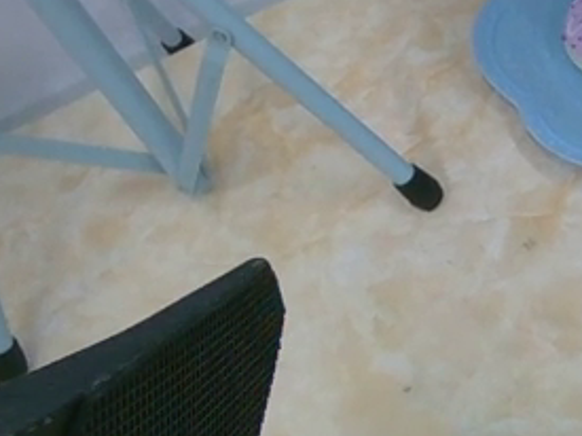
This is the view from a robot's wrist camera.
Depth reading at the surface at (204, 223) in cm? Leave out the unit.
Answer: 57.9
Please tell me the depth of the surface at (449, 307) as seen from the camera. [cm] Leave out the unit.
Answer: 48.8
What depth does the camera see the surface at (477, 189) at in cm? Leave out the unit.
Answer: 51.9
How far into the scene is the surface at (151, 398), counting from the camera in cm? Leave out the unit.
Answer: 10.9
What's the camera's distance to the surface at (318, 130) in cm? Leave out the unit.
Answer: 58.4
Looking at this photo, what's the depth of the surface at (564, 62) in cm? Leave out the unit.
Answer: 52.8
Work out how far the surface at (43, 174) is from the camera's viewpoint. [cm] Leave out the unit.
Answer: 64.9
